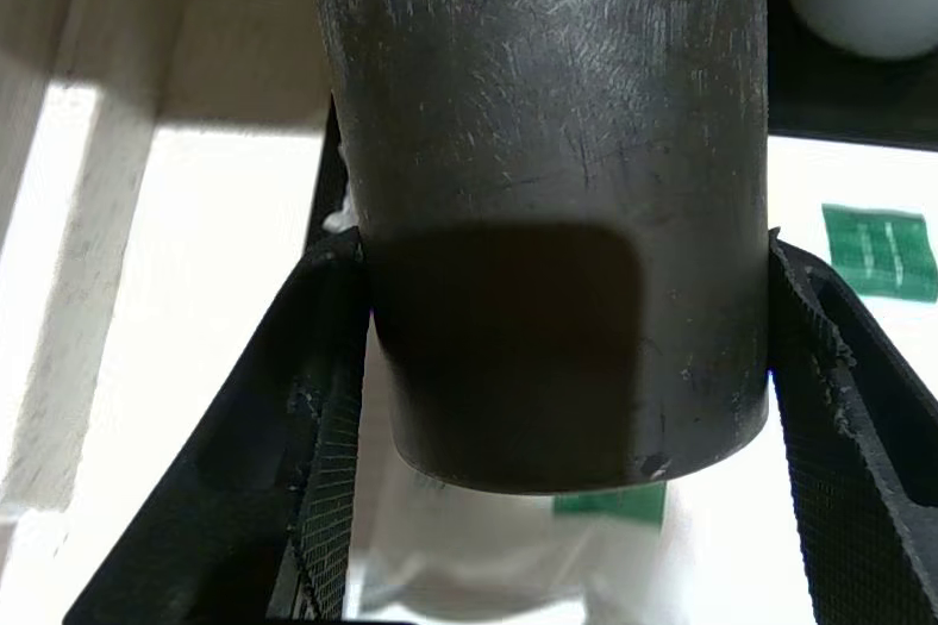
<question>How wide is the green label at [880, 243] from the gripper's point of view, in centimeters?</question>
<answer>Approximately 3 centimeters</answer>
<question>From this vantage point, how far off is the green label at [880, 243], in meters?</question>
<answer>Approximately 0.21 meters</answer>
